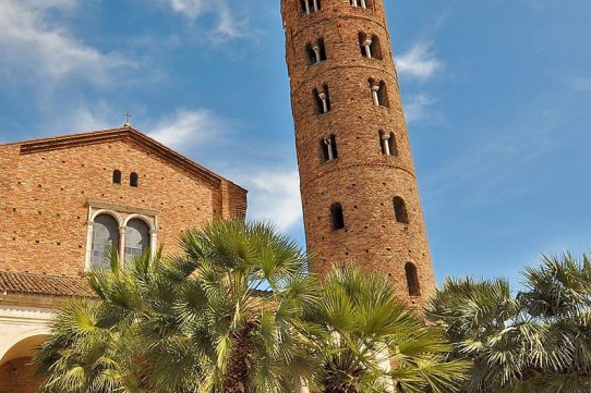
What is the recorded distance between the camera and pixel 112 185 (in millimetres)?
21937

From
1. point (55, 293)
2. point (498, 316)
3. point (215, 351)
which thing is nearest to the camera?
point (215, 351)

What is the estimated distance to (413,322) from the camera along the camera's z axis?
845 centimetres

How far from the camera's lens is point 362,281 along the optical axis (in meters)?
9.24

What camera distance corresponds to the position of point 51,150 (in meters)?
21.0

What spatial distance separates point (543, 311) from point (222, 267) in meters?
5.83

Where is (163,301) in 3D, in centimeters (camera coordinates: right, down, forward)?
(-210, 166, 878)

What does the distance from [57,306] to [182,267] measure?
24.2ft

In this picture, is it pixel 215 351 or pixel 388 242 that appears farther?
pixel 388 242

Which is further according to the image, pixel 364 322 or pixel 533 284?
pixel 533 284

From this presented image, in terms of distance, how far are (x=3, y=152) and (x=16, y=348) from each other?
26.0ft

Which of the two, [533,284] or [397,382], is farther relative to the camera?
[533,284]

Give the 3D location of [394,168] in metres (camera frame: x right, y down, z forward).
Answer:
(3.85, -1.16, 23.87)

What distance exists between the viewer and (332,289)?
8.49 m

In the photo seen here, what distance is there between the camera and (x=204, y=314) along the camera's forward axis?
794 centimetres

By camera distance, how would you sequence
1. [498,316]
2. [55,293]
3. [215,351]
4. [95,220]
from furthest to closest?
[95,220] > [55,293] > [498,316] > [215,351]

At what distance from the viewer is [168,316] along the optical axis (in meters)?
8.43

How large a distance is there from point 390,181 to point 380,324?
1604 cm

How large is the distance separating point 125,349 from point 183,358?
1730 millimetres

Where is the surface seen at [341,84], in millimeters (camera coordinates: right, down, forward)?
(1900, -4880, 25182)

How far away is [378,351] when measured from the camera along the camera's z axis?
26.4ft

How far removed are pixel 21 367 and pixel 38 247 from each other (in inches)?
167

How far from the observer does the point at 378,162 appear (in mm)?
23648
